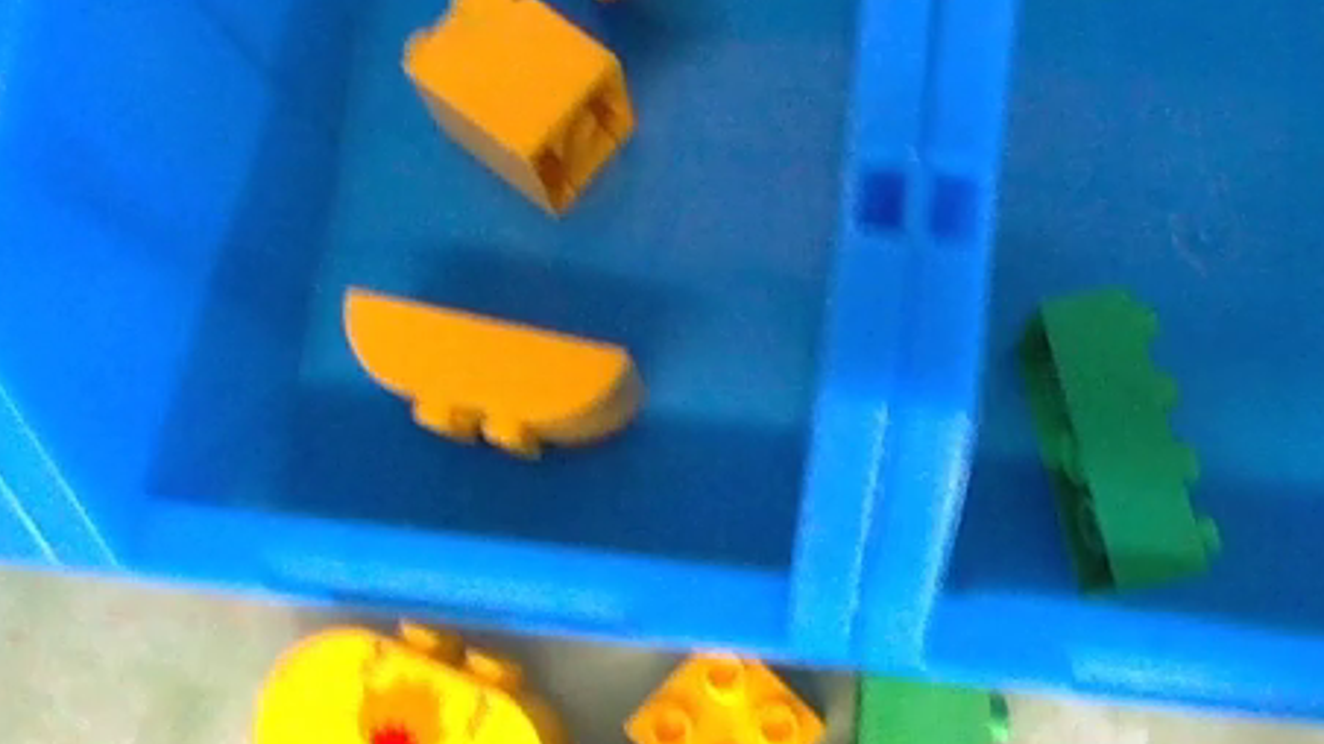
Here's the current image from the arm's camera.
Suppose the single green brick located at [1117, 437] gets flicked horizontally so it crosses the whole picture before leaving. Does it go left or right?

left

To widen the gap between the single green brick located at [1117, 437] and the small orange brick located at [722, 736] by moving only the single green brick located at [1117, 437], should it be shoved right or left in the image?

right

